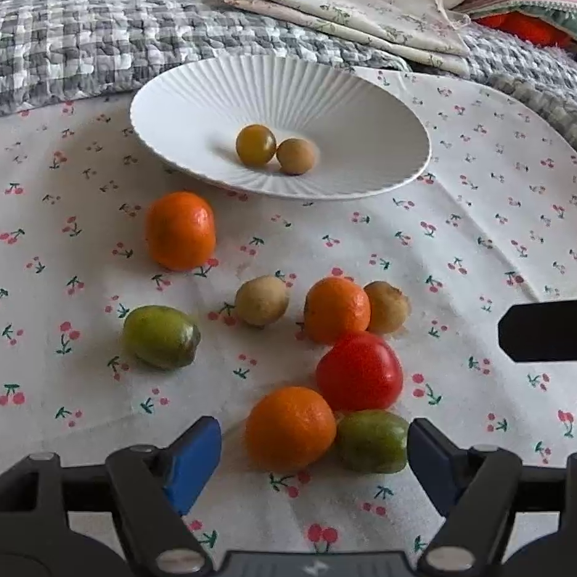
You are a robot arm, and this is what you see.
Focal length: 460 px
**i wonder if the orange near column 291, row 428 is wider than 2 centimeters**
yep

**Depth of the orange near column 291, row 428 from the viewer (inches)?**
approx. 6.7 inches

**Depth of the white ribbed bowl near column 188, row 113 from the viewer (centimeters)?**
approx. 31.1 centimeters

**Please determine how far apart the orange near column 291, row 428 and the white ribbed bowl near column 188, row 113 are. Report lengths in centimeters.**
approx. 25.5 centimeters

